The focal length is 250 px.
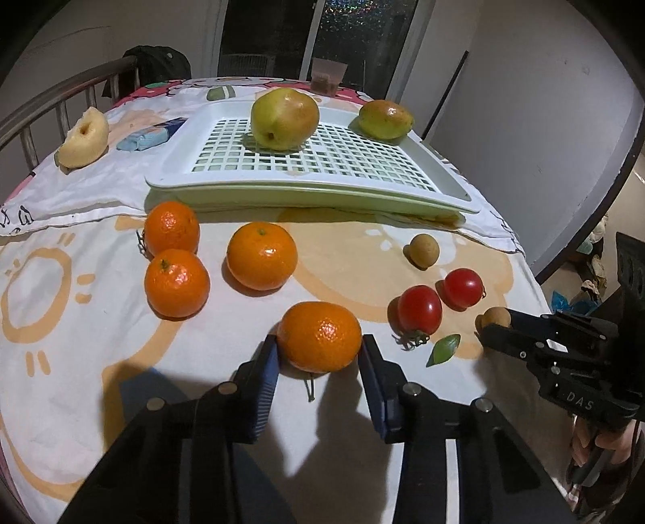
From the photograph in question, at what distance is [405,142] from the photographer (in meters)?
0.317

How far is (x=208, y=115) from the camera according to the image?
10.09 inches

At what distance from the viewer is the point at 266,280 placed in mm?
132

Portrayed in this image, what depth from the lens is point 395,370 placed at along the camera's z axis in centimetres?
8.9

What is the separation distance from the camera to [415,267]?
0.183 m

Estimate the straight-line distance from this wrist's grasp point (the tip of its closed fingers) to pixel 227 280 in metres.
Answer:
0.065

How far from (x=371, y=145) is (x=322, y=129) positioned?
7.1cm

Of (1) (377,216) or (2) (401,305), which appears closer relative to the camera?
(2) (401,305)

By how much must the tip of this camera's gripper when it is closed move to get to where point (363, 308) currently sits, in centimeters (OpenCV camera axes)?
(2.8, -1.6, 2.1)

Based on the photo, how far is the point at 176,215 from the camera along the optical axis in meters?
0.125

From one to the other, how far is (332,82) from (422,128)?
1775mm

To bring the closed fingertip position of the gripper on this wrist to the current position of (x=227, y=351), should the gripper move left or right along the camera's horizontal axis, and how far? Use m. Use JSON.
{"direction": "left", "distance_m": 0.046}

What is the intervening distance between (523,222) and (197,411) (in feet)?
5.261

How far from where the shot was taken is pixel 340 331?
0.334 feet

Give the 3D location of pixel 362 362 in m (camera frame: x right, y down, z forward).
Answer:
(0.020, 0.037, 0.104)

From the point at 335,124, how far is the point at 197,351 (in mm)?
360

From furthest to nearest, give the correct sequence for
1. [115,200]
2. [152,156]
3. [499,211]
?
[499,211] > [152,156] > [115,200]

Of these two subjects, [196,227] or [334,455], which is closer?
[334,455]

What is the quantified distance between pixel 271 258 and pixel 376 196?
0.310 feet

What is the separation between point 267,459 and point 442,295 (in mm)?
159

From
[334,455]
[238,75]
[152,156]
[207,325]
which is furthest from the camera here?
[238,75]

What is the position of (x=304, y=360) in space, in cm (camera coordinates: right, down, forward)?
(-0.6, 3.4, 9.9)

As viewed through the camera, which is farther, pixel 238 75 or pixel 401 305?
pixel 238 75

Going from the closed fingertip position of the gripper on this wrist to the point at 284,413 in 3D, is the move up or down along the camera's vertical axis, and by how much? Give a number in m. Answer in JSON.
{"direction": "down", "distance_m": 0.030}

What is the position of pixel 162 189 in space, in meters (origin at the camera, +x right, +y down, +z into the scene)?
(-0.102, -0.058, 0.132)

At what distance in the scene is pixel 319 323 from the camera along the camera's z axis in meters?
0.101

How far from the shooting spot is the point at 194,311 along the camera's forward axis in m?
0.119
